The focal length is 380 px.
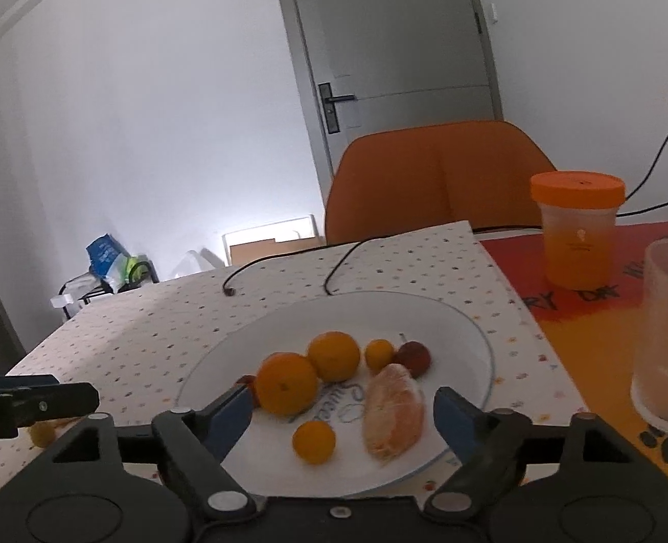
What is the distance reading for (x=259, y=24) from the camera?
4.852 feet

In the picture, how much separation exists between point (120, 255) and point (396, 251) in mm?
1832

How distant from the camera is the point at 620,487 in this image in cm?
4.6

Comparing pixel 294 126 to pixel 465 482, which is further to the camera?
pixel 294 126

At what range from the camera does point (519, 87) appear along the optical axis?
1.268m

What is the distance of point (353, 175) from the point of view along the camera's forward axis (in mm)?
719

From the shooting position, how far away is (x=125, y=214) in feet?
6.132

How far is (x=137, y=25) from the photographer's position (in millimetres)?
1487

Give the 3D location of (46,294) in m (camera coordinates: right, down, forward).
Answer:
(-1.995, 0.118, 2.099)

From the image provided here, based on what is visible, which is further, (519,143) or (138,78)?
(138,78)

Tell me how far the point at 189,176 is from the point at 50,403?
1806 mm

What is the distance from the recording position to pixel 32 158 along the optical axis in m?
1.757

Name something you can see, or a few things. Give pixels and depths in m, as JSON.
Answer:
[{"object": "peeled citrus segment", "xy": [393, 411], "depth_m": 0.205}, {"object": "white round plate", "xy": [462, 331], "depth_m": 0.247}, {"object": "orange-lidded translucent jar", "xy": [577, 229], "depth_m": 0.303}]

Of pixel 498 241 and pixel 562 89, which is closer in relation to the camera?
pixel 498 241

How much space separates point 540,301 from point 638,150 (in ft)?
2.301

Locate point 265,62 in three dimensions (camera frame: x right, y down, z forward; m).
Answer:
(-0.314, -0.962, 1.548)

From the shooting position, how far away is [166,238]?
1898mm

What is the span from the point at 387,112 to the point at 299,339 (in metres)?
1.504
